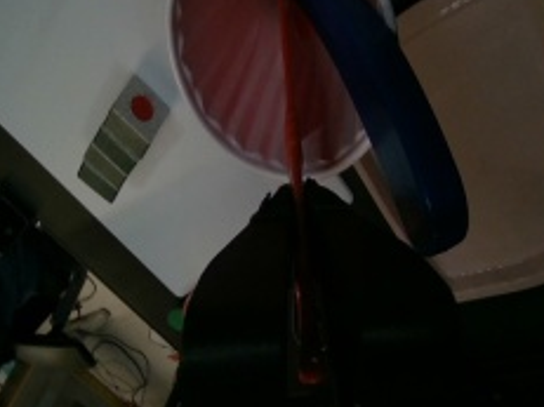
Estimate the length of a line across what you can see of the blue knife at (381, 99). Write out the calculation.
Physical span: about 2.4 cm
Edges: (359, 110), (417, 83)
Span in the image = sqrt((417 - 359)^2 + (110 - 83)^2) = 64 px
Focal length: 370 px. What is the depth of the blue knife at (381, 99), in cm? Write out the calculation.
Depth = focal length * physical span / span in the image = 370 * 2.4 / 64 = 13.9 cm
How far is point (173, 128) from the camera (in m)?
0.35
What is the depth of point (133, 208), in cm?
42.2
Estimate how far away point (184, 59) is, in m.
0.18
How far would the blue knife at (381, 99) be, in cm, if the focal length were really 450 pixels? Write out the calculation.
Depth = focal length * physical span / span in the image = 450 * 2.4 / 64 = 16.9 cm
